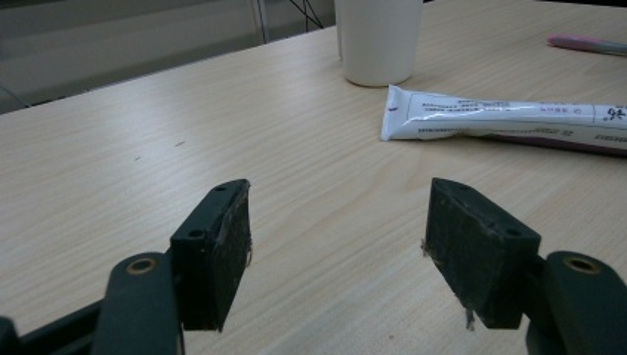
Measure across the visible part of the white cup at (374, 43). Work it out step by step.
Real span ≈ 7.0 cm
Opposite edges: (339, 43), (416, 43)
Apparent span = 416 − 339 = 77 px
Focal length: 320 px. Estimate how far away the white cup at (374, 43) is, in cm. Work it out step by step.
Depth = focal length × real span ÷ apparent span = 320 × 7.0 ÷ 77 = 29.1 cm
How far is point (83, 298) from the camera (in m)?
0.148
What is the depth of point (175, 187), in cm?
20.9
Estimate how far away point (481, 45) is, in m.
0.379
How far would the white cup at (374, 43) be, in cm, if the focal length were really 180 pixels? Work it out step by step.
Depth = focal length × real span ÷ apparent span = 180 × 7.0 ÷ 77 = 16.4 cm
